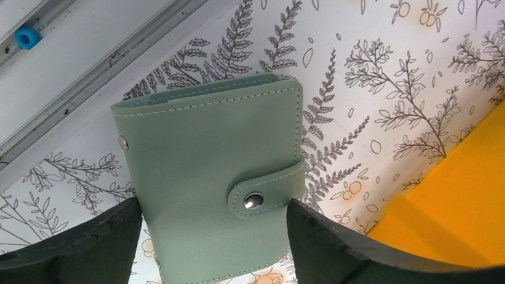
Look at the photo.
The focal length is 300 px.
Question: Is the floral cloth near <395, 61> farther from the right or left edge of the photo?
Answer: left

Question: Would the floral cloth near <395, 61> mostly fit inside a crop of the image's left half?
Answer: no

